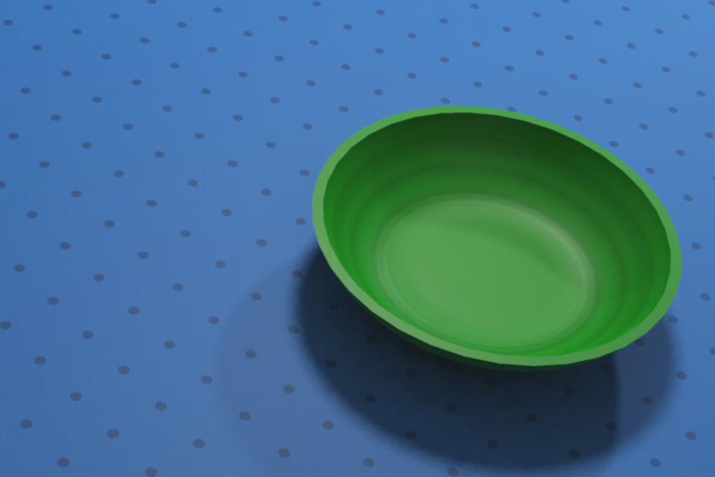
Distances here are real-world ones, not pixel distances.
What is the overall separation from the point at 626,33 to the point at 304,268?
0.547 ft

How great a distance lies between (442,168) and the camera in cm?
50.0

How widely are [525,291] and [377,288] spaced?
0.043 metres

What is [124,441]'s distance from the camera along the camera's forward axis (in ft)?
1.382

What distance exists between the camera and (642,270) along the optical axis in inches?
18.67

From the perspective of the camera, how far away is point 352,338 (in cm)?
45.8

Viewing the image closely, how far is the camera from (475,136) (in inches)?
19.76

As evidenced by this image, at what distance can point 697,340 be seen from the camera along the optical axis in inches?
18.74

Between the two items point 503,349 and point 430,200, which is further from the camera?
point 430,200

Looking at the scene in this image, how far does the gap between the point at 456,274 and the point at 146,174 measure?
94 mm

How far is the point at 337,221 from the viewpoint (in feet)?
1.539

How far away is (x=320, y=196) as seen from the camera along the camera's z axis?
0.464 metres

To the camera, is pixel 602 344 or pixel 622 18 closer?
pixel 602 344

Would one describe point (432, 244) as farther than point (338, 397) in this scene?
Yes

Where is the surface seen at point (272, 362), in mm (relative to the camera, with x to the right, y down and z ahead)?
(-22, 32, 447)

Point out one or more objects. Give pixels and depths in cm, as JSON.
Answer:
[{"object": "bowl", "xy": [496, 238], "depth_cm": 48.9}]

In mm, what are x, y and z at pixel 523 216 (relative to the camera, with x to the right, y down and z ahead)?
(48, -6, 497)

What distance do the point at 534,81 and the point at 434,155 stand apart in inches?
2.68
